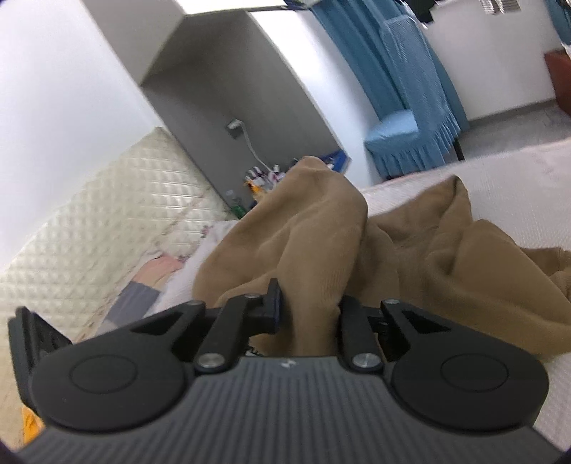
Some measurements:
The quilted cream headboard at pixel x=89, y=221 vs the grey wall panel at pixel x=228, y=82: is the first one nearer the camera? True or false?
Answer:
True.
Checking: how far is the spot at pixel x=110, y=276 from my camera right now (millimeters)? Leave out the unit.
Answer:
781
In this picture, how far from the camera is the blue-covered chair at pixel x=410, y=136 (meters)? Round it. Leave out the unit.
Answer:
1.20
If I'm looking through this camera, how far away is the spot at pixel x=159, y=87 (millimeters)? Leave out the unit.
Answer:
1099
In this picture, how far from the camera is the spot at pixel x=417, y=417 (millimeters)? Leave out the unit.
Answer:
38
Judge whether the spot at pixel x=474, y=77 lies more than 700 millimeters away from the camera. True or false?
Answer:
True.
